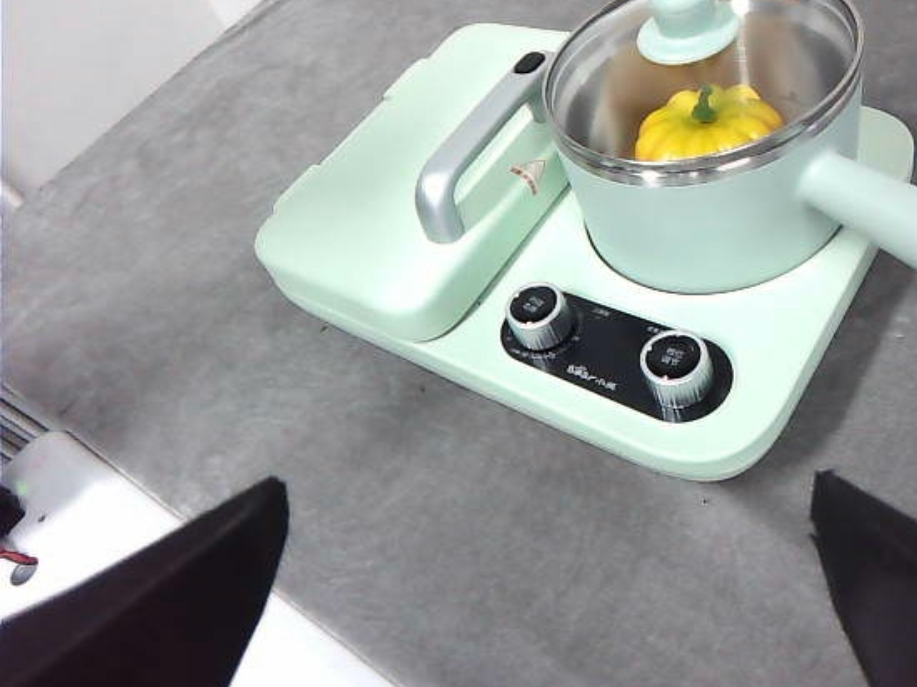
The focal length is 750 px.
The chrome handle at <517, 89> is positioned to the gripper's left.
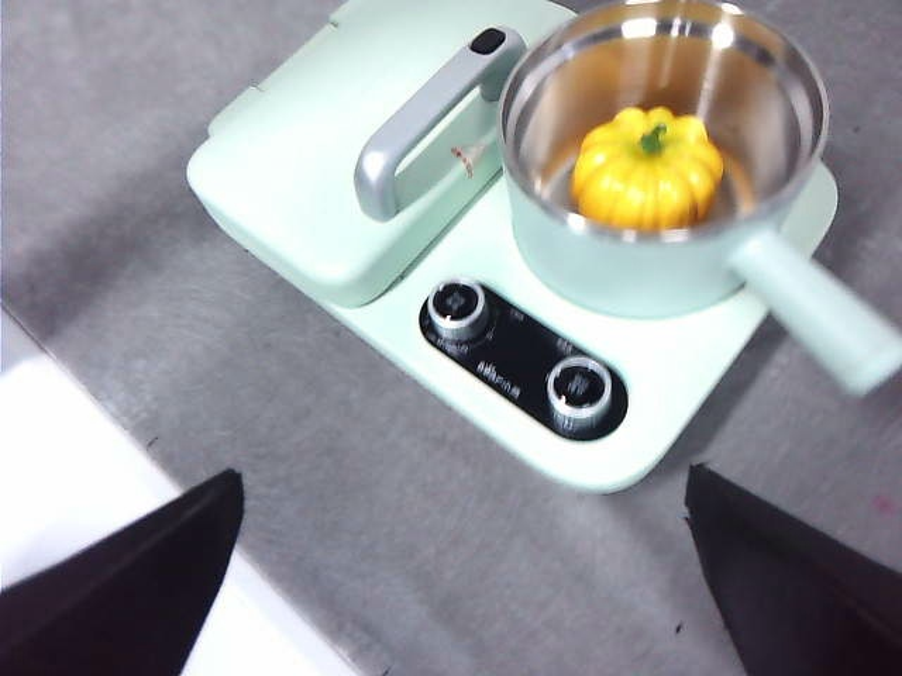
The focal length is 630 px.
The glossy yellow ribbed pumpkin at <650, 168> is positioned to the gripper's right.
